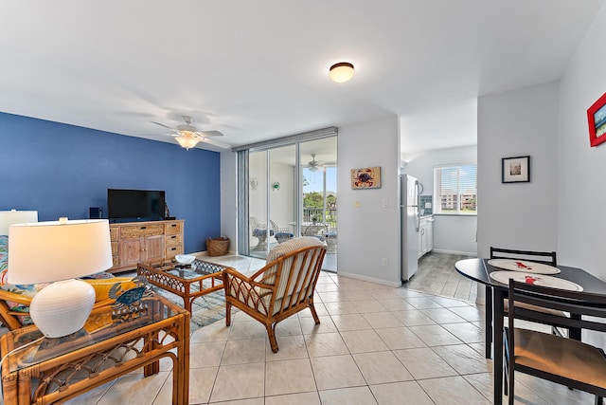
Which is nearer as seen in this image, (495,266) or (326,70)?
(495,266)

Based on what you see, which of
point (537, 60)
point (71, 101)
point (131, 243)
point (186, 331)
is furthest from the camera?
point (131, 243)

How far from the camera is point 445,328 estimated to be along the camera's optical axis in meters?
2.41

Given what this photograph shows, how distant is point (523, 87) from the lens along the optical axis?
2.70 m

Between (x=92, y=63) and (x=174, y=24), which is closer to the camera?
(x=174, y=24)

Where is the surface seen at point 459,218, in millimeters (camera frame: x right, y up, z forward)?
(3568, -367, 5676)

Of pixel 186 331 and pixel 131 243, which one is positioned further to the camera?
pixel 131 243

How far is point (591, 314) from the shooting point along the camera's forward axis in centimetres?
111

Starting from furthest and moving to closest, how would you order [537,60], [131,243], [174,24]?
[131,243] → [537,60] → [174,24]

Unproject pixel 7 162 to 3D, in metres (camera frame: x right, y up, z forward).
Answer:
(-4.13, 0.55, 3.48)

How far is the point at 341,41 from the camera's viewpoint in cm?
194

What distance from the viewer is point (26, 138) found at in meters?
3.61

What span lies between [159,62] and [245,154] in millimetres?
3342

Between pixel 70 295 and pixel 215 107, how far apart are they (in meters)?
2.69

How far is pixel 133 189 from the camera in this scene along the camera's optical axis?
467 centimetres

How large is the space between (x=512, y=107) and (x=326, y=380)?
3.33 m

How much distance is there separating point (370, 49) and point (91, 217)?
186 inches

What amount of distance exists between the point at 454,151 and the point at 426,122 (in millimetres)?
2296

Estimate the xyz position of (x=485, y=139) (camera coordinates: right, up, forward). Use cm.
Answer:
(214, 73, 293)

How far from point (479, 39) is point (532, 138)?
1.43 meters

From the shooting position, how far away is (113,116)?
359cm

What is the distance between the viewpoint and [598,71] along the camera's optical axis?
1708 millimetres

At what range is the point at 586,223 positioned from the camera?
1887 millimetres
